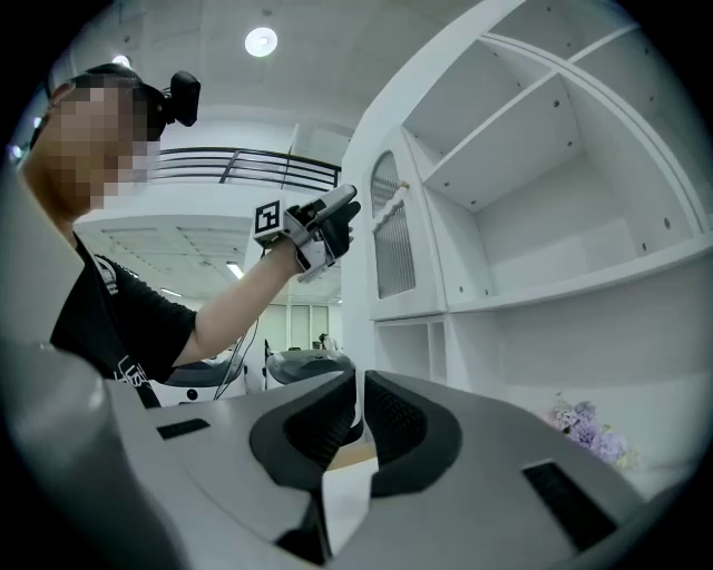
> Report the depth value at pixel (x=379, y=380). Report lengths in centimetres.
9 cm
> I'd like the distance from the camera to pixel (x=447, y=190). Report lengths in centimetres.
39 cm
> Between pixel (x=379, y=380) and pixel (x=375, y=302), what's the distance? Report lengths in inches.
18 in
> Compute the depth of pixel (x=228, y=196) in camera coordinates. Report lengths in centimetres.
153 cm
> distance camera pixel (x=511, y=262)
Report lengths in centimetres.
37 cm
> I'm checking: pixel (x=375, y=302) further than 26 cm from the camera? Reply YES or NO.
YES
